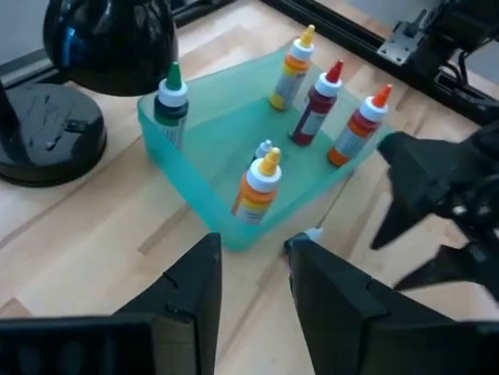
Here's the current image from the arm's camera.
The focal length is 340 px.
Drag the lamp located at 109,36 horizontally toward the nearest side edge of the frame. Which of its sides is at the front, left or right?
=> Left
Scanning the photo from right to left, which object comes up first: the lamp located at 109,36 or the white cap located at 262,182?
=> The white cap
To start with the leftmost of the two items in the image, which should the arm pick up, the white cap located at 262,182 or the green cap located at 175,81?
=> The green cap
